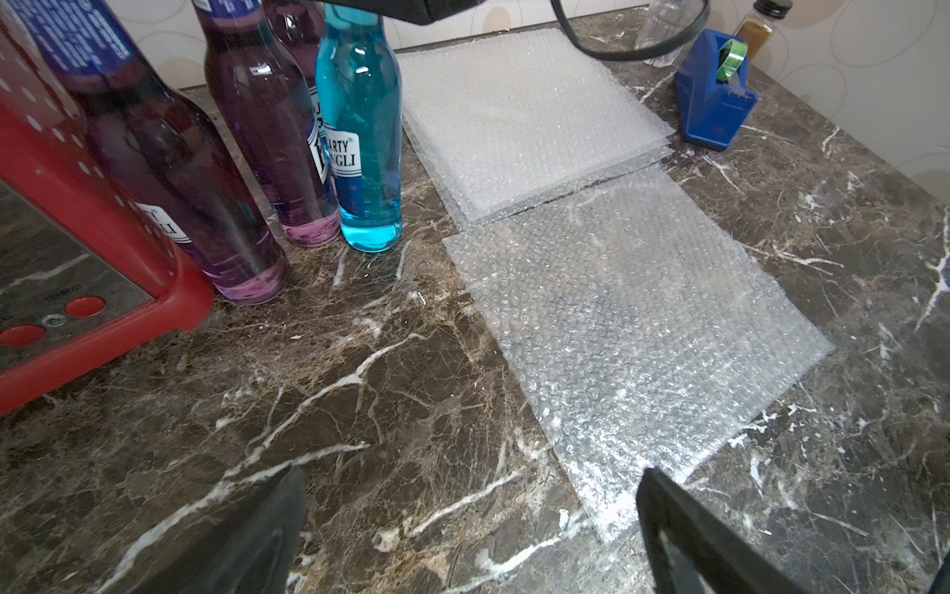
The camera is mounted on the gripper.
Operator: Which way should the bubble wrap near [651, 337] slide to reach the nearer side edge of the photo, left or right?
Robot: Right
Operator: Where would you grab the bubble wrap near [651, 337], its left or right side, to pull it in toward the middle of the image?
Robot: Left
